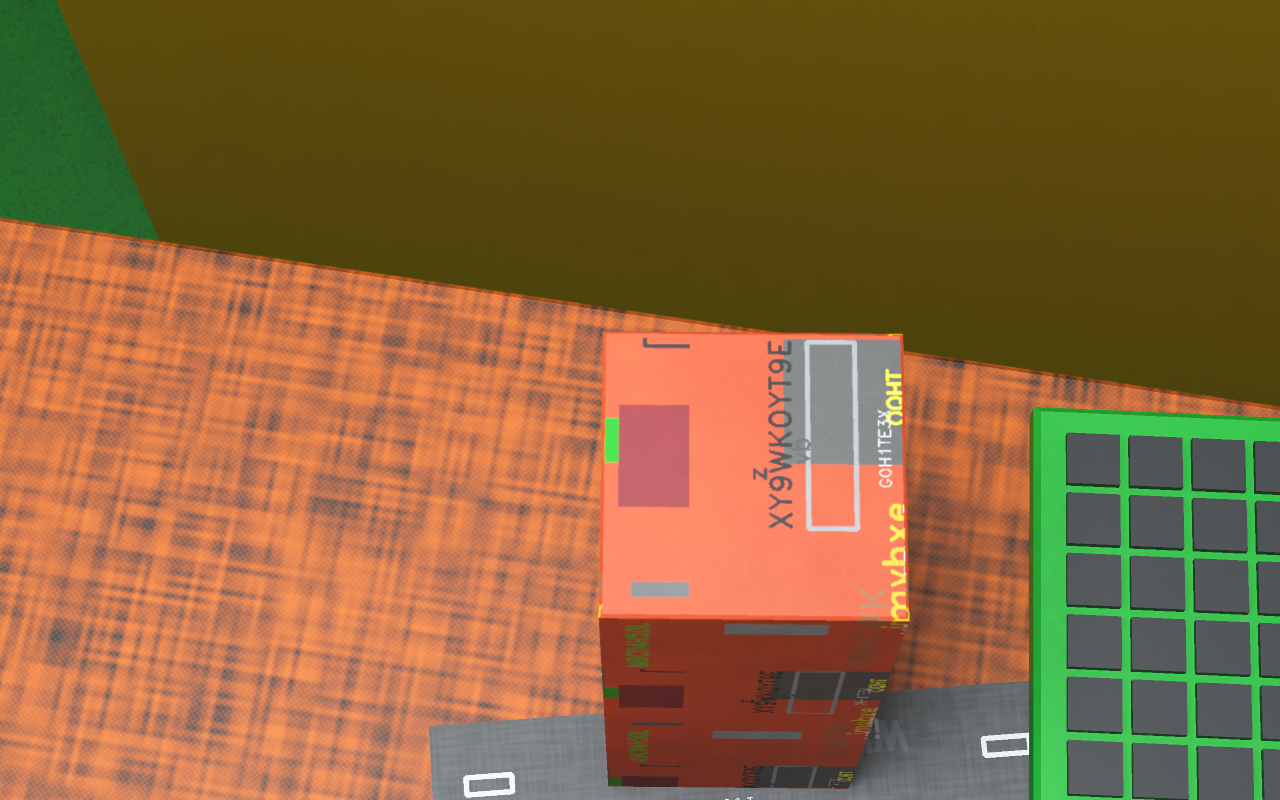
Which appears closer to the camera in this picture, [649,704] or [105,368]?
[649,704]

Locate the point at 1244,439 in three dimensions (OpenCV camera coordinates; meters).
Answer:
(0.184, 0.012, 0.848)

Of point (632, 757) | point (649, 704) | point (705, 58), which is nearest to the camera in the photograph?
point (649, 704)

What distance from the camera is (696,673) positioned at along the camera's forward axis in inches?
27.18

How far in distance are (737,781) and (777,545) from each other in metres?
0.190

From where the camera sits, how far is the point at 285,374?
0.871 meters

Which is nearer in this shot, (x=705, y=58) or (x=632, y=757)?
(x=632, y=757)

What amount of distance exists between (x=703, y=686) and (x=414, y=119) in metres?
0.606

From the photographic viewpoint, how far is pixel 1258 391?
1.417m

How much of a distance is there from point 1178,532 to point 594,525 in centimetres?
17.7

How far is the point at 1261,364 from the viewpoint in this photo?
138.2 cm

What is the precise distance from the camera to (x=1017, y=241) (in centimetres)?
128.6

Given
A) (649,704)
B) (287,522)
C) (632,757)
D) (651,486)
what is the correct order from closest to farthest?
1. (651,486)
2. (649,704)
3. (632,757)
4. (287,522)

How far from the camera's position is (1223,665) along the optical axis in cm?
82.2

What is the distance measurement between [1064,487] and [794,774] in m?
0.123

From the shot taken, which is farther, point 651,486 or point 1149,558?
point 1149,558

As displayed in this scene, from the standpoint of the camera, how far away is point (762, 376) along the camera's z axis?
2.160 ft

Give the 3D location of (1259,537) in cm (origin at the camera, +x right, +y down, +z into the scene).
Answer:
(18.6, 4.1, 83.5)

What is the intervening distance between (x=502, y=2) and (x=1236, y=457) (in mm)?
420

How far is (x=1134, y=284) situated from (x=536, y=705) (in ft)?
1.848

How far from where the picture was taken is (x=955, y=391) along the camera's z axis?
86.9cm

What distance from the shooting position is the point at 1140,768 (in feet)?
2.665

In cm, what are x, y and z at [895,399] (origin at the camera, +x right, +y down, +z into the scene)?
(6.0, 0.0, 65.6)
